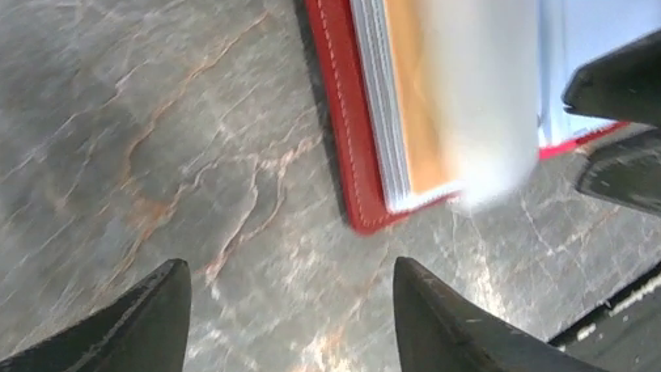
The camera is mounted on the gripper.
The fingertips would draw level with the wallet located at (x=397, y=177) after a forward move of 1.6 in.
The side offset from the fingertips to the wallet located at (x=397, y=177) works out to 1.3 in right.
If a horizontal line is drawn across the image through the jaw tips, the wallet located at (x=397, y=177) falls above it.
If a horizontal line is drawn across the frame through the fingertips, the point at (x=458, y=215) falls above it.
